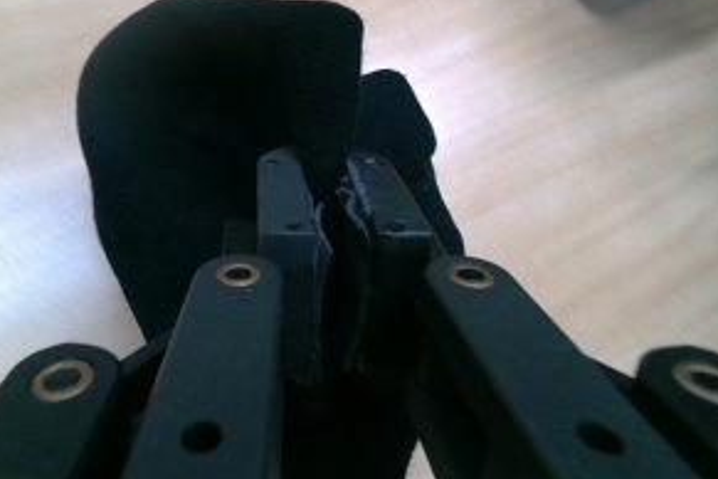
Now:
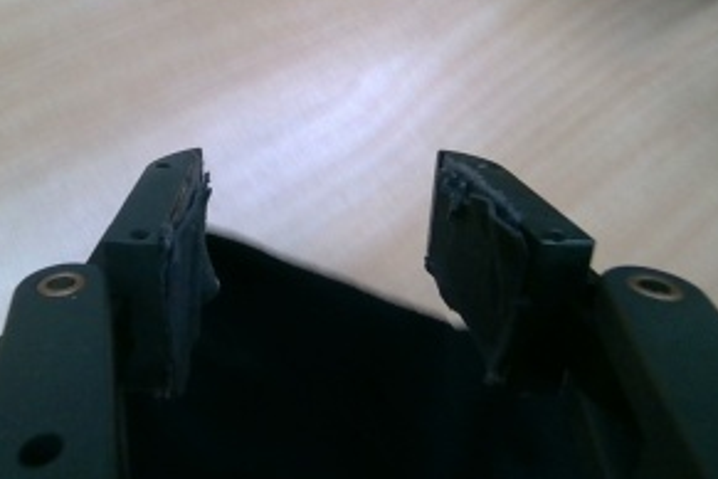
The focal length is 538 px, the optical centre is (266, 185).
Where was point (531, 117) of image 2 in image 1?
[484, 127]
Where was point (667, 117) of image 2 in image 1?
[593, 147]
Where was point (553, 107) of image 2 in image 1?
[503, 123]
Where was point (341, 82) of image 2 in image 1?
hidden
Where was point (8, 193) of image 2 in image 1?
[66, 110]
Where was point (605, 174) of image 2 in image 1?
[535, 181]
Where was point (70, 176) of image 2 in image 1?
hidden
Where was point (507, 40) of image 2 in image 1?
[475, 65]
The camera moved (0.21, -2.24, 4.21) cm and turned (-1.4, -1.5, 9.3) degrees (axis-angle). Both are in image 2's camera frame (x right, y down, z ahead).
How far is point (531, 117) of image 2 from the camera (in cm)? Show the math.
Match in image 1: (484, 127)
Lens distortion: small
With the camera's turn undone = (484, 127) rotated by (1.4, 1.5, -9.3) degrees = (488, 77)
Disparity in x = 488 − 531 = -43 px
Pixels from centre = 488 − 266 = 222 px
Depth = (focal length × move right − pixels from centre × move ahead) / disparity = (538 × 0.21 − 222 × 4.21) / (-43) = (112.98 − 934.62) / (-43) = -821.64 / (-43) = 19.1 cm
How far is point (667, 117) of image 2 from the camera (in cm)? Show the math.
Match in image 1: (593, 147)
Lens distortion: small
With the camera's turn undone = (593, 147) rotated by (1.4, 1.5, -9.3) degrees = (602, 79)
Disparity in x = 602 − 667 = -65 px
Pixels from centre = 602 − 266 = 336 px
Depth = (focal length × move right − pixels from centre × move ahead) / disparity = (538 × 0.21 − 336 × 4.21) / (-65) = (112.98 − 1414.56) / (-65) = -1301.58 / (-65) = 20.0 cm
